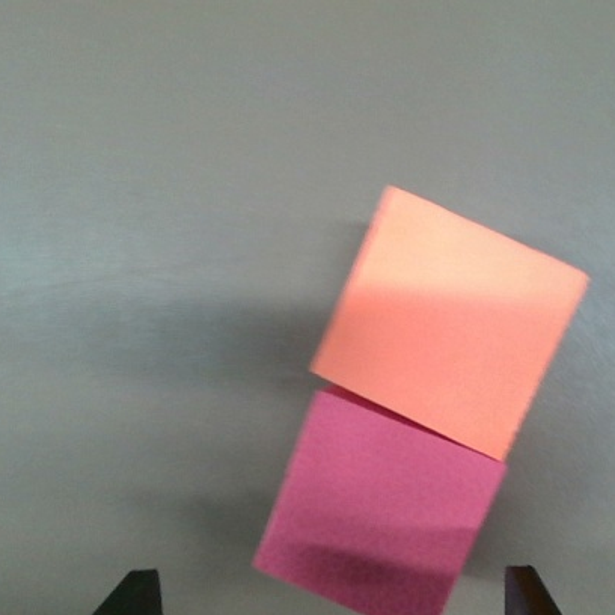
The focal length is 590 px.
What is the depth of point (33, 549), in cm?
26.0
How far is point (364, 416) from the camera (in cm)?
17.2
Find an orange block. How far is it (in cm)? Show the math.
Position in the image: (448, 324)
Edges: (348, 278), (546, 368)
Apparent size = √((546 - 348)² + (368 - 278)²) = 217 px
Actual size ≈ 6.1 cm
Depth = focal length · actual size / apparent size = 590 · 6.1 / 217 = 16.6 cm
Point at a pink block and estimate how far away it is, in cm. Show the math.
Position in the image: (385, 501)
Edges: (287, 473), (467, 554)
Apparent size = √((467 - 287)² + (554 - 473)²) = 197 px
Actual size ≈ 5.8 cm
Depth = focal length · actual size / apparent size = 590 · 5.8 / 197 = 17.4 cm
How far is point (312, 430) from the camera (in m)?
0.175
